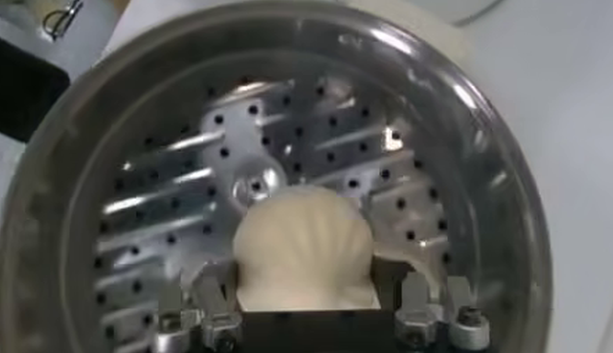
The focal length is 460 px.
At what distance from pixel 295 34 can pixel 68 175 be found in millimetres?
165

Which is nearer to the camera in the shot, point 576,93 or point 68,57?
point 576,93

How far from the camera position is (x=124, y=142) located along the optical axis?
0.30m

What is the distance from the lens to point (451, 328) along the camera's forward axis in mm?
156

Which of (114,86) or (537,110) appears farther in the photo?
(537,110)

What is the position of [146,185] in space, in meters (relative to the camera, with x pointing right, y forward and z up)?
(-0.110, 0.311, -0.006)

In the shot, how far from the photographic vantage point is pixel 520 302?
10.44 inches

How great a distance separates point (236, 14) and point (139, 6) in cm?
24.3

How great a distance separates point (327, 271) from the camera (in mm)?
228

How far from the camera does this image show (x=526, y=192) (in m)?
0.26

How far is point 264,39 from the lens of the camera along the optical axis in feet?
0.96

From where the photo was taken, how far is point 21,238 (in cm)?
24.3

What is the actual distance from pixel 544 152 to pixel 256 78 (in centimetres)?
34.8

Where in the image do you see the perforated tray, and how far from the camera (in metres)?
(181, 209), 0.313 metres

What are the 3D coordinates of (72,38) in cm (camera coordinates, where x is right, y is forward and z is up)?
(-51.2, 98.2, 30.3)

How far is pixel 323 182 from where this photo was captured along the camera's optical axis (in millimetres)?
323

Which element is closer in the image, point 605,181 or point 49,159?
point 49,159

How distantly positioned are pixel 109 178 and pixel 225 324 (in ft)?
0.63
